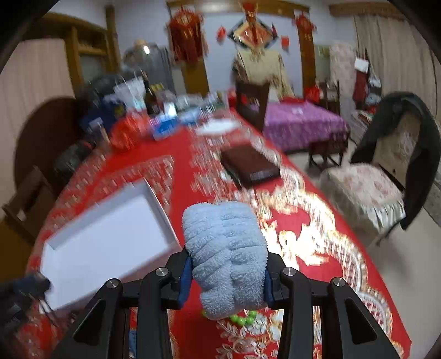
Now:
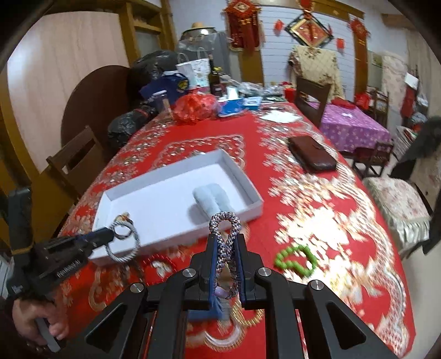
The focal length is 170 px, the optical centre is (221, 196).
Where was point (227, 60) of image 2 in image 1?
[169, 75]
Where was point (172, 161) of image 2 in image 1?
[103, 199]
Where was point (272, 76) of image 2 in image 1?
[217, 85]
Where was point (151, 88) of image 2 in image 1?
[89, 118]
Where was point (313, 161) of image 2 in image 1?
[248, 174]
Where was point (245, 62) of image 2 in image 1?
[189, 74]
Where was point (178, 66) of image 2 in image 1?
[115, 90]
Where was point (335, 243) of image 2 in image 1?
hidden
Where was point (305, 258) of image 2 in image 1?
hidden
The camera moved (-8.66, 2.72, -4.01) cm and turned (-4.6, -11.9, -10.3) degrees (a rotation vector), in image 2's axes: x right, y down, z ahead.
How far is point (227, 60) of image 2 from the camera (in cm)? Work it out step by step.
In image 1: (169, 75)
Lens distortion: too large to triangulate
Estimated depth ~ 154.8 cm
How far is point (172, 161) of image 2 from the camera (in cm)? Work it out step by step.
In image 1: (103, 199)
Lens distortion: too large to triangulate
Estimated depth ~ 48.5 cm
